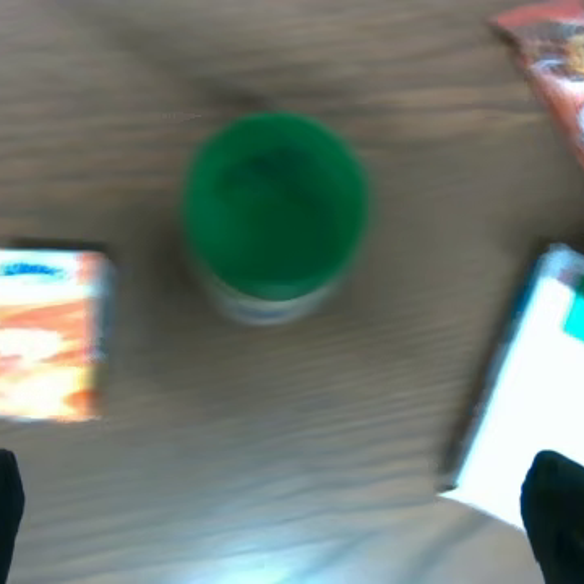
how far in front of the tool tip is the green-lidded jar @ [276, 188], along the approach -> 4.4 in
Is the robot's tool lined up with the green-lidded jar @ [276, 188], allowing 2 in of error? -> yes
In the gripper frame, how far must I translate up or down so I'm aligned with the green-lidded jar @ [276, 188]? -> up by 0.9 in
